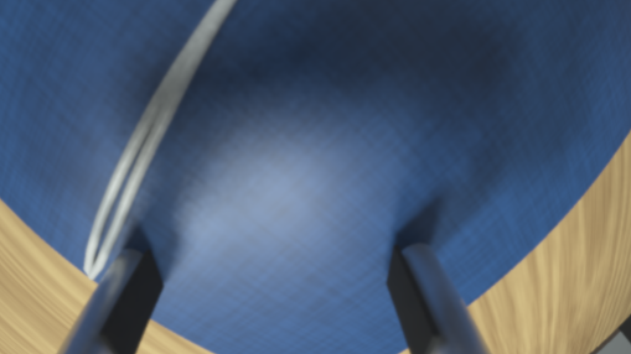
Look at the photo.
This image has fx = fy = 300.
Question: Range to pixel (546, 291)?
Answer: 104 millimeters

Question: From where this photo was taken, how far away is pixel (127, 306)?
Answer: 54 millimeters

Question: So how far away from us is pixel (505, 323) in this picture?
Answer: 108 millimeters

Question: What's the depth to pixel (475, 130)?
Answer: 68 millimeters

Question: Guess how far pixel (603, 107) is from the lens.
Answer: 69 millimeters

Question: Say which is nearer to the lens: pixel (613, 56) or pixel (551, 265).
Answer: pixel (613, 56)

